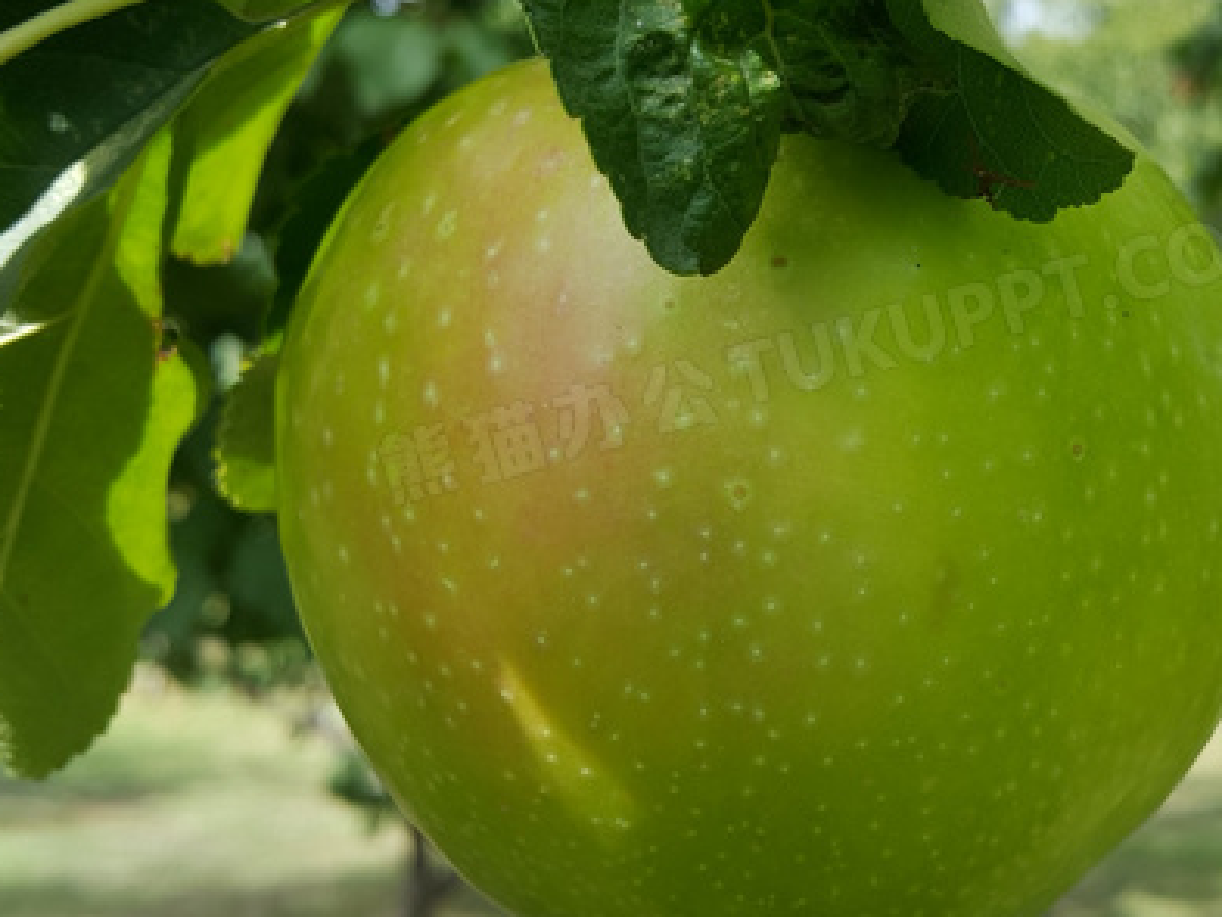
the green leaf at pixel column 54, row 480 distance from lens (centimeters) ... 25
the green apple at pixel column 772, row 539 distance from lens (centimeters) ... 21
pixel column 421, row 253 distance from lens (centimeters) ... 23
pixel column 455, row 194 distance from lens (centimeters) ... 23
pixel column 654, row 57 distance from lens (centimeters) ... 19
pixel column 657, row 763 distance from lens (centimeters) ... 22
